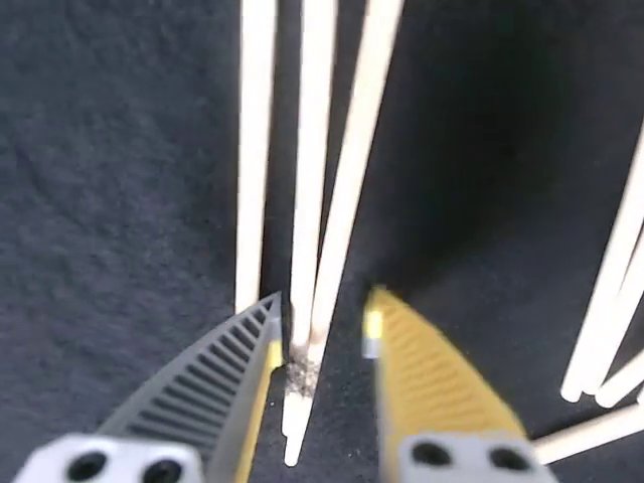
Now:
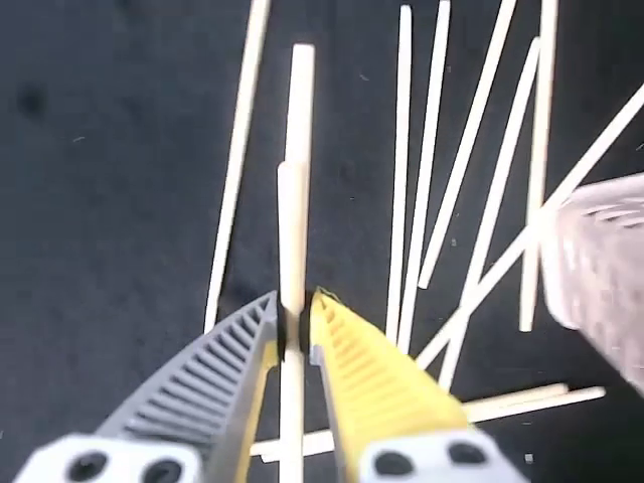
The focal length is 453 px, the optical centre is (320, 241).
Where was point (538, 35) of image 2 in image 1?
out of view
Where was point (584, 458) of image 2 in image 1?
out of view
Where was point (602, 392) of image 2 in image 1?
out of view
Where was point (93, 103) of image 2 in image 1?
out of view
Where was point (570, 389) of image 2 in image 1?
out of view
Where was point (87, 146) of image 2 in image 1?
out of view
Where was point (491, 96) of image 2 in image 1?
out of view
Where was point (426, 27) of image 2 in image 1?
out of view
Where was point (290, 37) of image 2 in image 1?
out of view
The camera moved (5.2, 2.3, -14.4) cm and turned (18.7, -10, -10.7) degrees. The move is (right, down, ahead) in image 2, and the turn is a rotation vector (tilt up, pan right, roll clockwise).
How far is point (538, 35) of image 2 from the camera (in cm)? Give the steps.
In image 1: out of view, so can't triangulate
Depth: about 21.0 cm
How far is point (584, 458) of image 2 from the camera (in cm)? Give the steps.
In image 1: out of view, so can't triangulate
Depth: about 24.9 cm
